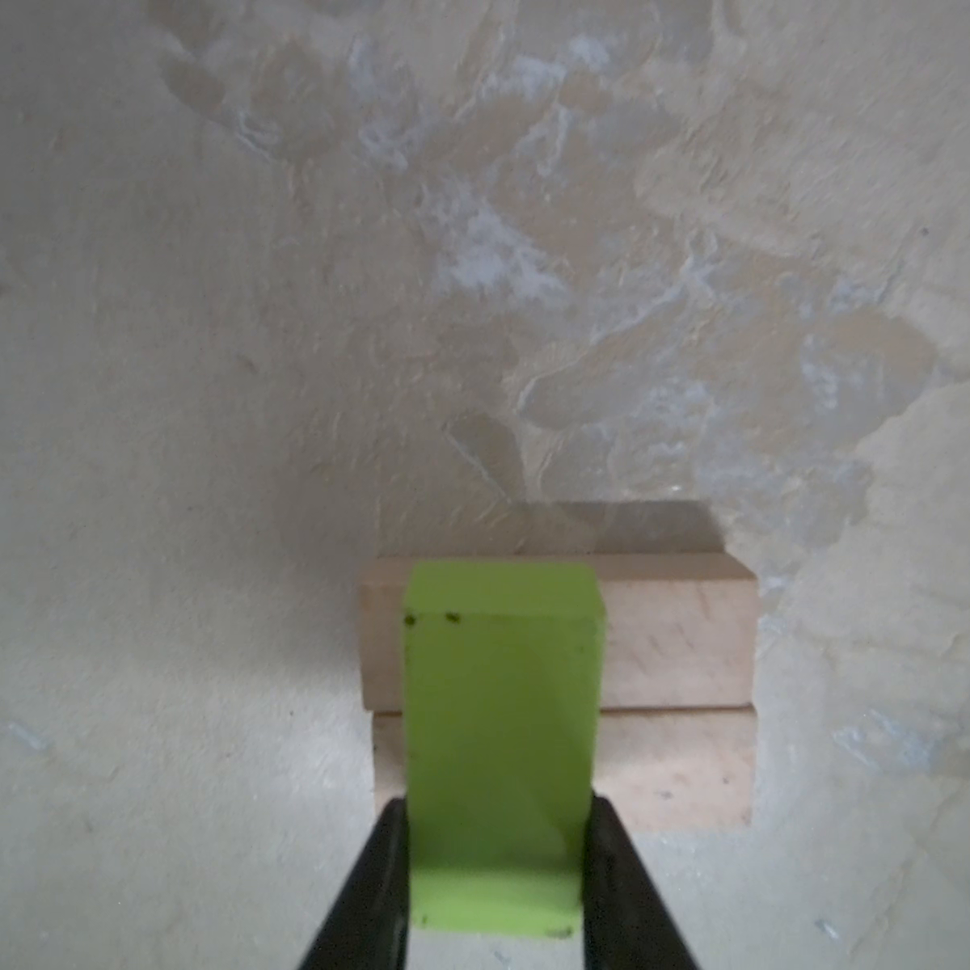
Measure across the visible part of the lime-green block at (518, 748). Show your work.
True span ≈ 3.0 cm
Edge pixels: (406, 745), (593, 750)
Apparent span = sqrt((593 - 406)^2 + (750 - 745)^2) = 187 px
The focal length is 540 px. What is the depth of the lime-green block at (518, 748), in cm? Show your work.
Distance = focal length * true span / apparent span = 540 * 3.0 / 187 = 8.7 cm
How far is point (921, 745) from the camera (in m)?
0.123
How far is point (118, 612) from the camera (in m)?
0.116
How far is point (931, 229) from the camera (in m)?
0.106
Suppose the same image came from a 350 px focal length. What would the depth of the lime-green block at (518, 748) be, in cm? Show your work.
Distance = focal length * true span / apparent span = 350 * 3.0 / 187 = 5.6 cm
